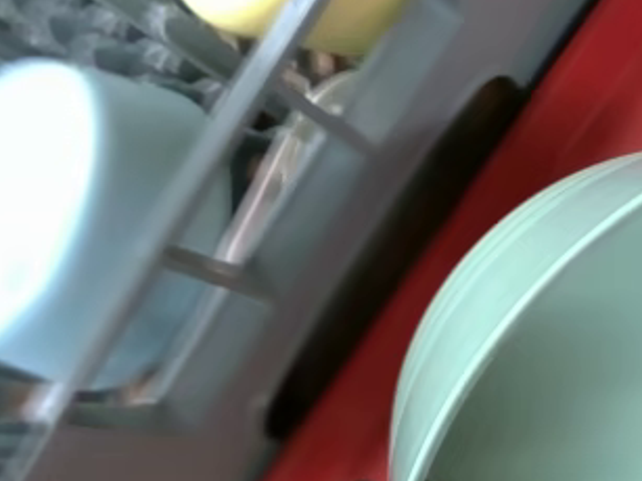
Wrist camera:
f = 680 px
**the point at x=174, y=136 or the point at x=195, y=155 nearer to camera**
The point at x=195, y=155

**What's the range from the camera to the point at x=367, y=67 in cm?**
About 19 cm

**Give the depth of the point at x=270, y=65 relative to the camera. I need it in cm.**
About 17 cm

